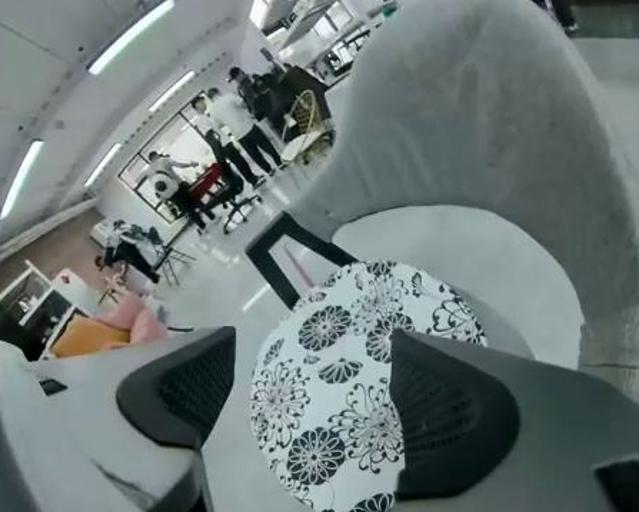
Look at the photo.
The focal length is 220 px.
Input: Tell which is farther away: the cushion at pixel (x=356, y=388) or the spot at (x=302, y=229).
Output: The spot at (x=302, y=229).
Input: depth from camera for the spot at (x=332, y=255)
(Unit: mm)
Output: Around 455 millimeters.
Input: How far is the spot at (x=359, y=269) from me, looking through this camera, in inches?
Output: Around 16.4 inches.
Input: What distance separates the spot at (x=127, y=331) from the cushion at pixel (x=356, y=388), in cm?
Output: Around 173.1 centimeters.
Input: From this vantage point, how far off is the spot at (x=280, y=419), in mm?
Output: Around 339 millimeters.
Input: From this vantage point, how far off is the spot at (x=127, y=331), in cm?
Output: Around 123.5 centimeters.
